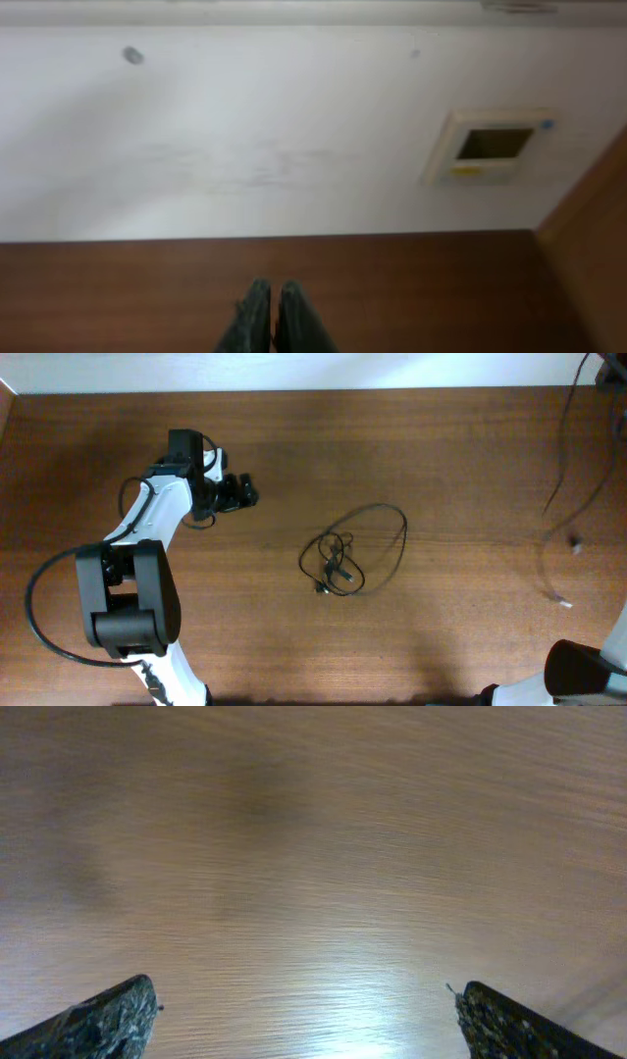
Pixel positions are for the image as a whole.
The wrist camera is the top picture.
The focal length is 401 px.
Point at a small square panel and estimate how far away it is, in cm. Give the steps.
Pixel: (492, 144)
Endpoints: (464, 144), (525, 143)
Apparent span = √((525 − 464)² + (144 − 143)²) = 61 px
Real span ≈ 7.7 cm
Depth = focal length × real span / apparent span = 401 × 7.7 / 61 = 50.6 cm
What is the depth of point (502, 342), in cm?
53.1
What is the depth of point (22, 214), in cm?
55.7
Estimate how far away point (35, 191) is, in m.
0.520
